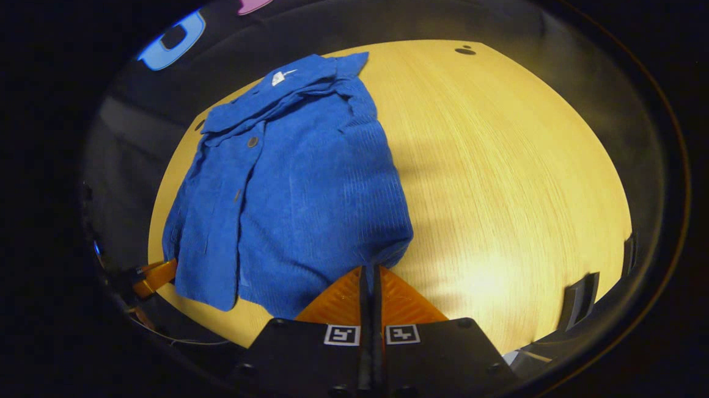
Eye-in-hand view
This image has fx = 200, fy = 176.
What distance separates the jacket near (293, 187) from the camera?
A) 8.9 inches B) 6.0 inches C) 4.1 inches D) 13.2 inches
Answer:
A)
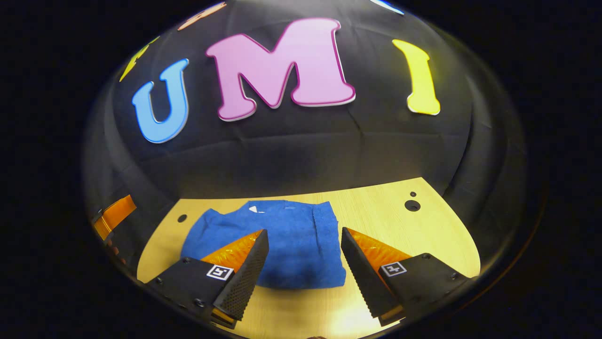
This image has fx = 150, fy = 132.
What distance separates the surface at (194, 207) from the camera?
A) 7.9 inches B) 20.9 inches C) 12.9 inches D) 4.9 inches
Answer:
B)
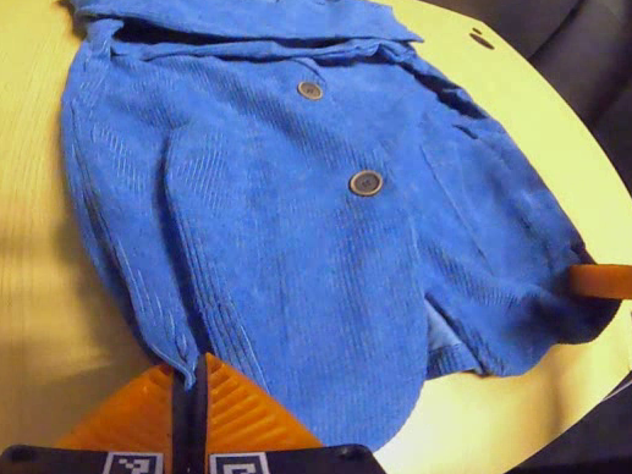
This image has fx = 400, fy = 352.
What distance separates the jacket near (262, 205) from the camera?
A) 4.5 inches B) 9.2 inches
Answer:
B)
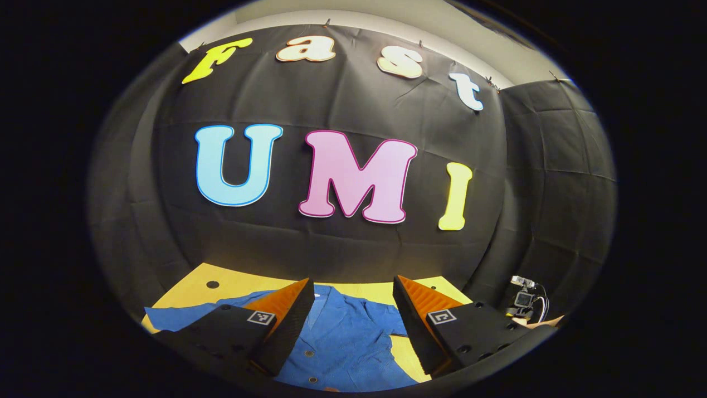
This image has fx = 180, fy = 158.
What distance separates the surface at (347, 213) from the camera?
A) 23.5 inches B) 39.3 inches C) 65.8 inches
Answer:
A)
